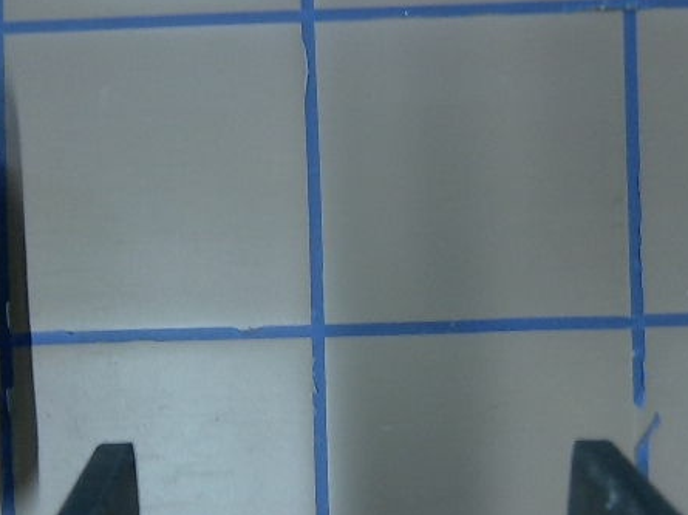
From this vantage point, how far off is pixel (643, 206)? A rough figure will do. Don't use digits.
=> Five hundred fifty millimetres
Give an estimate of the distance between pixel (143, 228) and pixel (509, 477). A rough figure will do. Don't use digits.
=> Three hundred twenty-nine millimetres
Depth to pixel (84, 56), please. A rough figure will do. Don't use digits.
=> Five hundred thirty-eight millimetres
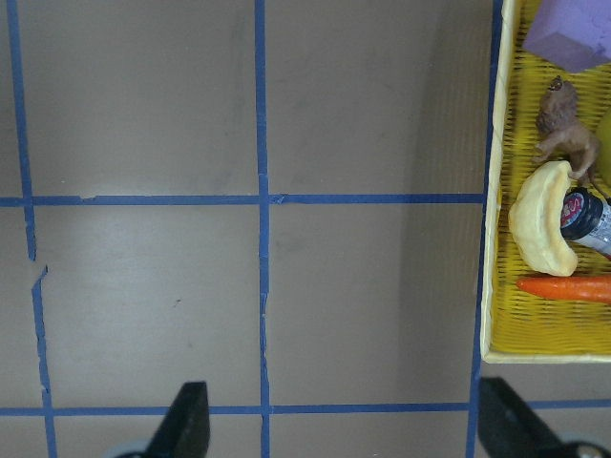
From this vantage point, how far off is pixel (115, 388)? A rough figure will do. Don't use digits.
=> Four hundred eighty-nine millimetres
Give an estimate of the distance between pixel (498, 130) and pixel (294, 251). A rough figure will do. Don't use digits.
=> Two hundred twenty-seven millimetres
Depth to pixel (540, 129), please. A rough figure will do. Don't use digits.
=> Four hundred twenty-eight millimetres
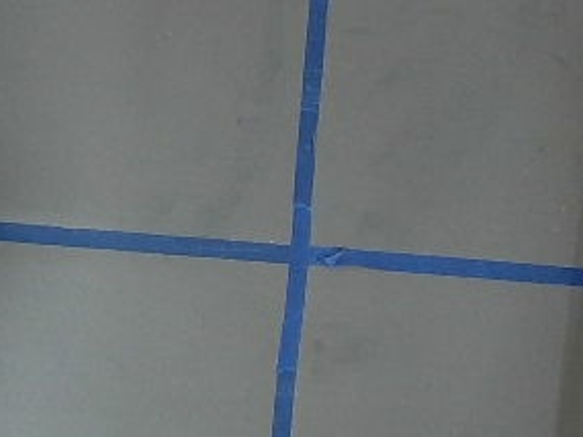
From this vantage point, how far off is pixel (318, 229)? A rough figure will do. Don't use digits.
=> Four hundred ninety-five millimetres
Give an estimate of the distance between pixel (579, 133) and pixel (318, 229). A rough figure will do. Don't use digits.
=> One hundred forty-six millimetres
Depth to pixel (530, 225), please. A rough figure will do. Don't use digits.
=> Five hundred four millimetres
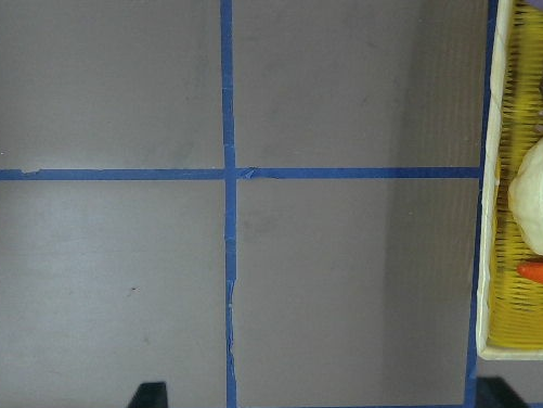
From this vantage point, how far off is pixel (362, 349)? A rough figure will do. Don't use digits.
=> Four hundred eighty-five millimetres
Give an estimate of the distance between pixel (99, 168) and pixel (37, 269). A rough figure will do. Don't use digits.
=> One hundred thirteen millimetres
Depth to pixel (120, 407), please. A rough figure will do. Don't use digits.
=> Four hundred ninety-three millimetres
